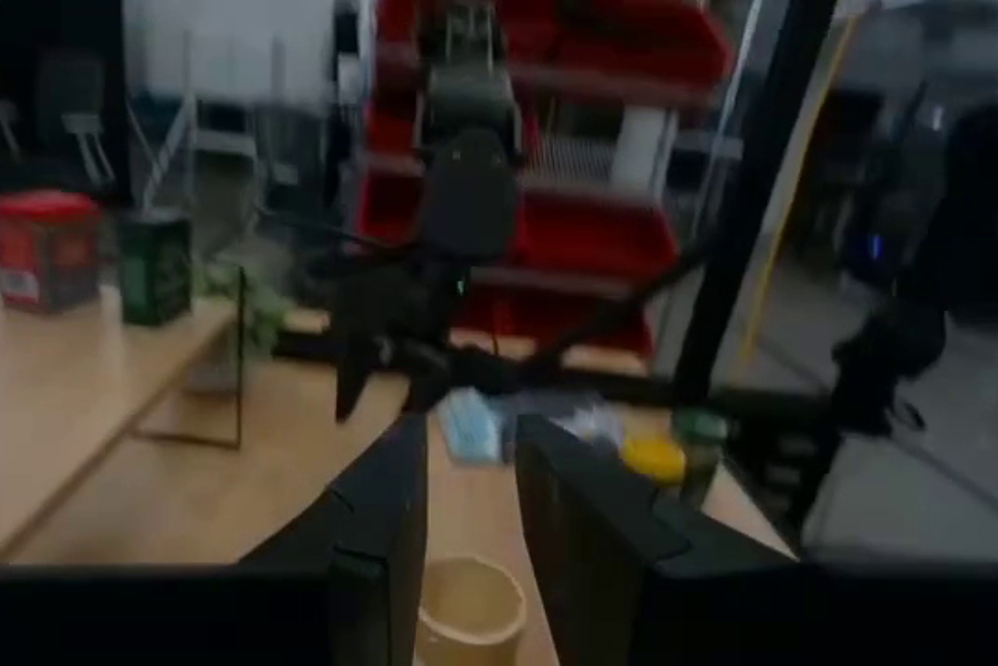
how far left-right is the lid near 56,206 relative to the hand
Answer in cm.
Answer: Compared with the fingertips, the lid near 56,206 sits off to the side by 27.6 cm left.
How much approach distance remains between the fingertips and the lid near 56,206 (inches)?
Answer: The forward offset of the lid near 56,206 from the gripper's fingertips along the gripper's axis is 13.5 in.
